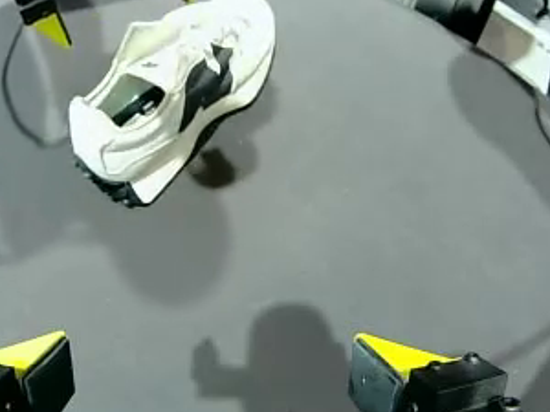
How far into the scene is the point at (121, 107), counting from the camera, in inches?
14.0
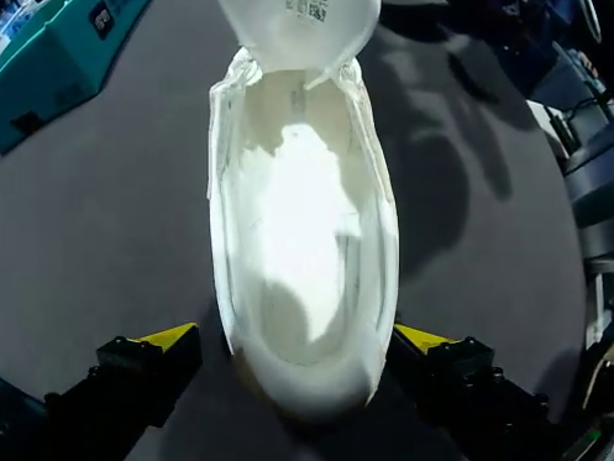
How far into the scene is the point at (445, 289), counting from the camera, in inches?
7.3
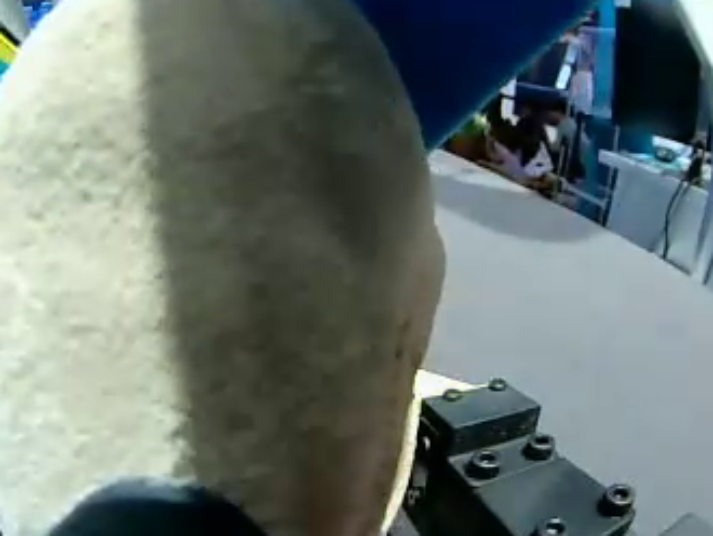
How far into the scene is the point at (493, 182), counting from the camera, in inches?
18.9
